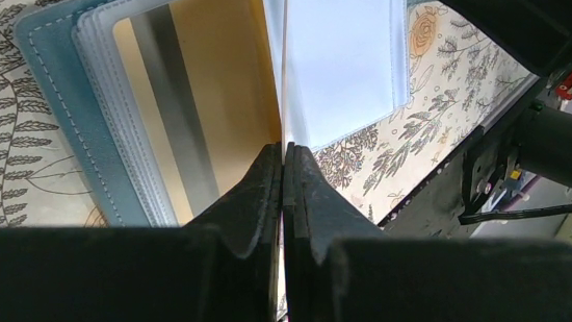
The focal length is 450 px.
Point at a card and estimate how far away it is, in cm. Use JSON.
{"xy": [193, 43], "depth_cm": 14.7}
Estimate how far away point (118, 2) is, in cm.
12.7
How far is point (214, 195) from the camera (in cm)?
17.1
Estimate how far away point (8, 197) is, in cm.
12.9
